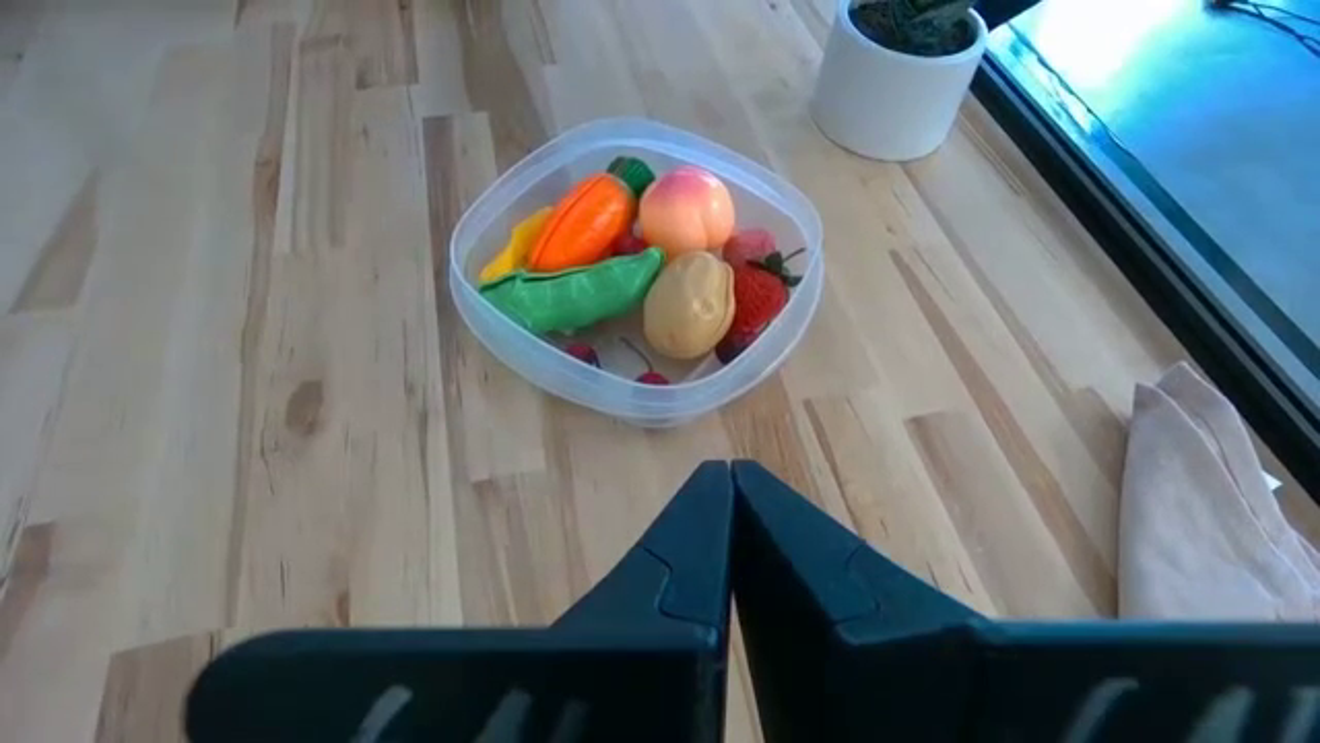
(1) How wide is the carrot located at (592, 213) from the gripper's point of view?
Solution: It's about 37 millimetres across.
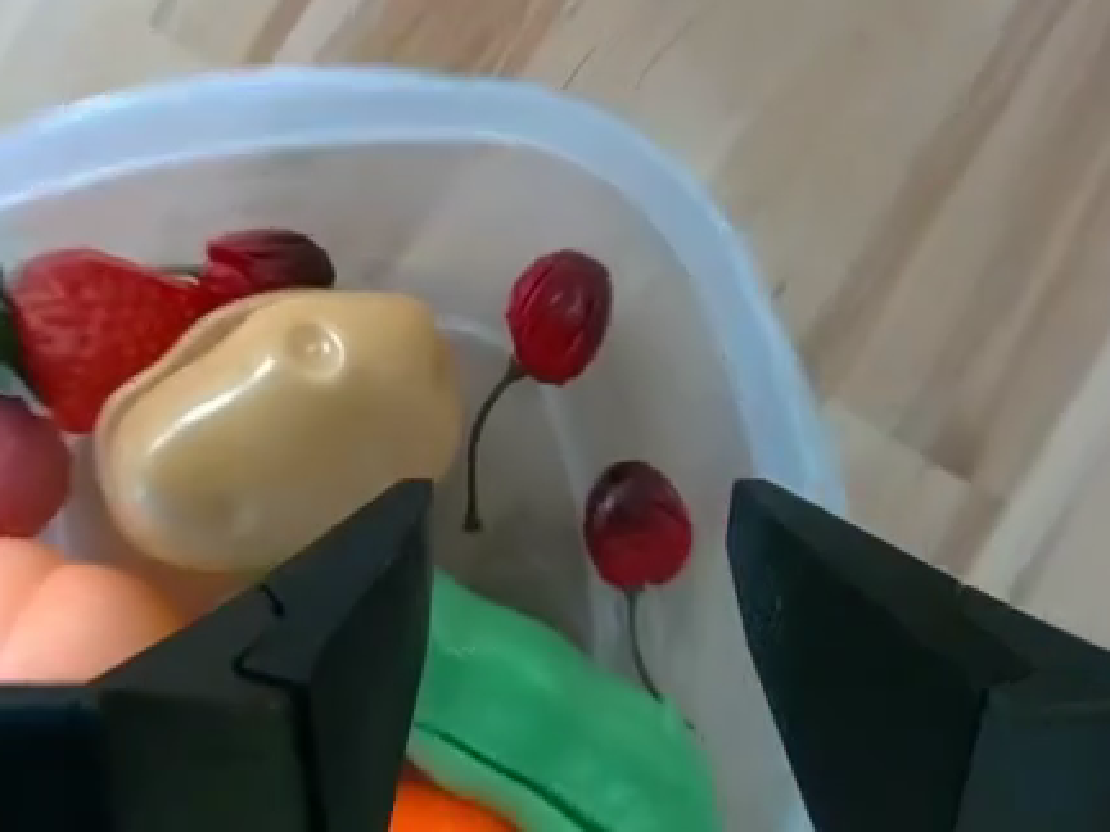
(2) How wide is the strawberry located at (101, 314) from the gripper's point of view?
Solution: It's about 25 millimetres across.
